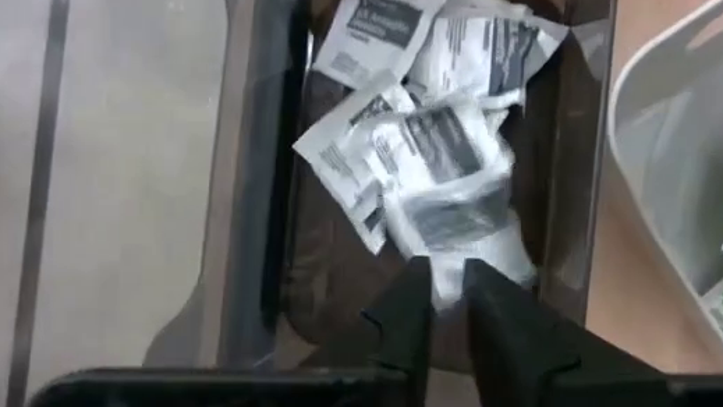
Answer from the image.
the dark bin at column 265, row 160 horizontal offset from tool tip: left by 0.077 metres
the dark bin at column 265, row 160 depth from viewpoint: 0.202 metres
